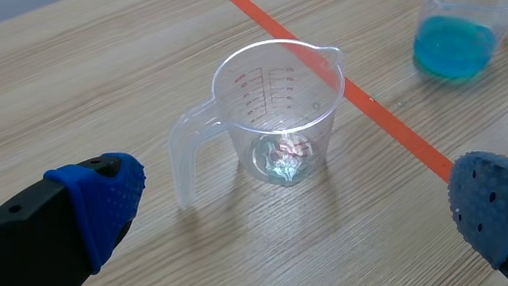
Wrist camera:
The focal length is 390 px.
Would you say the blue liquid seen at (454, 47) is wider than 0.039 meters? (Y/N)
Y.
